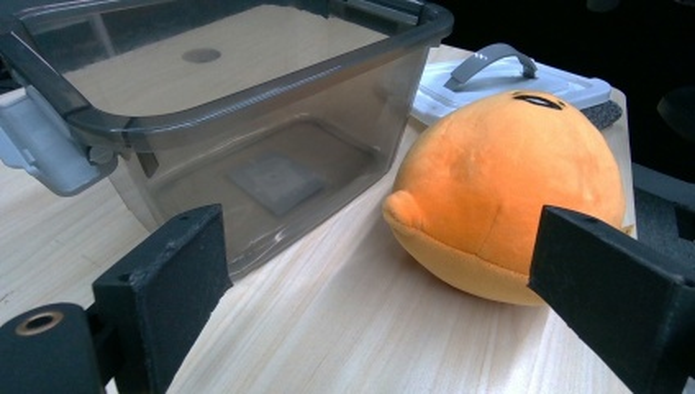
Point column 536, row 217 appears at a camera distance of 17 centimeters.
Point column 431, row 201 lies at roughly 19 centimeters from the camera.
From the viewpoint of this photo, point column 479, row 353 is 20 centimeters away.
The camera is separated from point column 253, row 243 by 21 centimeters.
